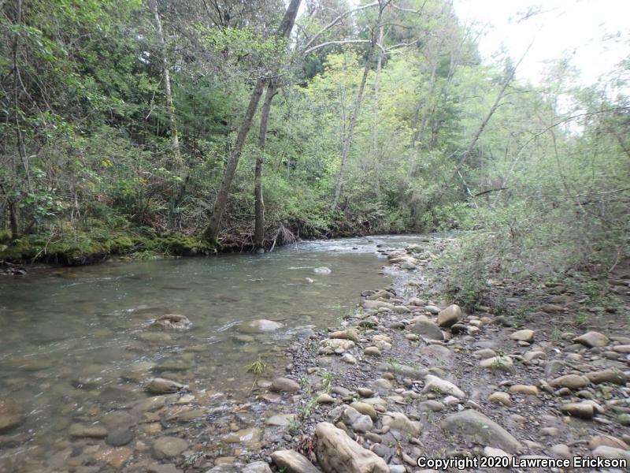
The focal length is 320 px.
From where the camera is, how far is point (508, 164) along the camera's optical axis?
725cm

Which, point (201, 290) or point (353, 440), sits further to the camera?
point (201, 290)

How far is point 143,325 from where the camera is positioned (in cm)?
430

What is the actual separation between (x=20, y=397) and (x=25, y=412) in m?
0.28

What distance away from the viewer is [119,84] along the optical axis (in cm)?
1020

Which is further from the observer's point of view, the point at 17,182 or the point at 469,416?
the point at 17,182

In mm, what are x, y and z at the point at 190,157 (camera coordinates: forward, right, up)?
(10820, -4264, 2703)

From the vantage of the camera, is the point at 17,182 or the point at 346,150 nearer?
the point at 17,182

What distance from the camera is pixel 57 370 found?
3094 millimetres

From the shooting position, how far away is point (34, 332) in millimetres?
3914

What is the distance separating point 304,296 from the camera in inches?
233

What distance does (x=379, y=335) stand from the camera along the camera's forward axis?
4.02m

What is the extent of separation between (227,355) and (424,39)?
842 inches

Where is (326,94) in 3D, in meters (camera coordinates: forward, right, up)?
(15.82, 0.57, 7.06)

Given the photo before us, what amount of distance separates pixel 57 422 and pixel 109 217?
7950 millimetres

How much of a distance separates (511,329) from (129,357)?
4595mm

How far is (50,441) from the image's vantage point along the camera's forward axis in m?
2.17

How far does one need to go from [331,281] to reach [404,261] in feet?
10.0

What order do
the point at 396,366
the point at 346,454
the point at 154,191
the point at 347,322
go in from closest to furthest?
1. the point at 346,454
2. the point at 396,366
3. the point at 347,322
4. the point at 154,191

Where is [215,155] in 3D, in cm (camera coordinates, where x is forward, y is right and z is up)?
(1063, -334, 271)

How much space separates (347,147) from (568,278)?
12.3 metres

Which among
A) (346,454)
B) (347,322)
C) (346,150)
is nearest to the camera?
(346,454)

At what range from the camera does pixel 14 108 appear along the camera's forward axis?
4.29 m
